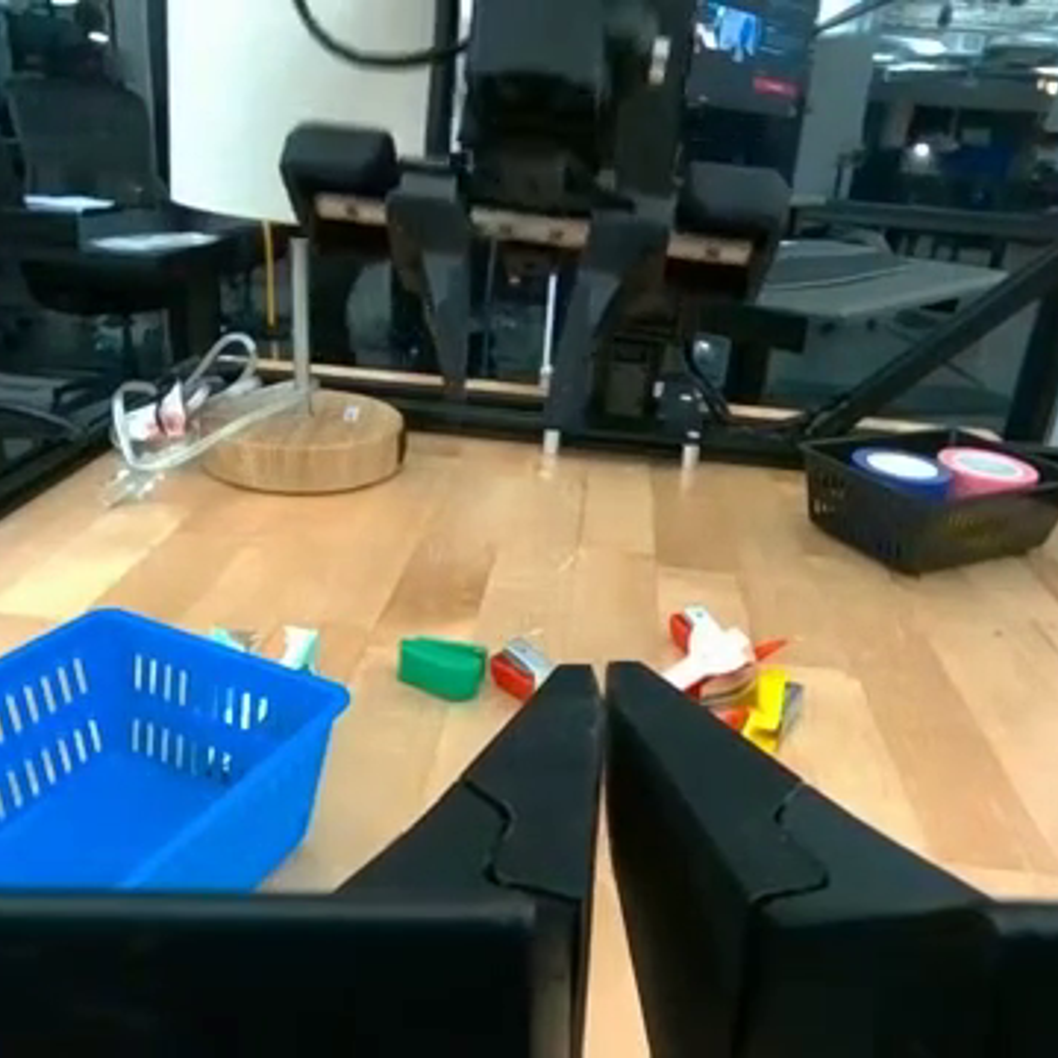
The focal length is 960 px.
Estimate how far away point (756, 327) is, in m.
1.182
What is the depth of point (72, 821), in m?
0.328
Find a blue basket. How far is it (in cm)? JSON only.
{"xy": [107, 765], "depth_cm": 35.6}
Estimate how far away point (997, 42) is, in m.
3.327
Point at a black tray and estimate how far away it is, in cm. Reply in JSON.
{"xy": [924, 533], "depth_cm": 56.9}
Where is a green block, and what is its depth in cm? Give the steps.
Location: (442, 662)
Opposite edges: (401, 663), (482, 675)
Apparent span = √((482 - 401)² + (675 - 663)²) = 82 px
Physical span ≈ 3.8 cm
Distance from the camera = focal length × physical span / apparent span = 960 × 3.8 / 82 = 44.5 cm
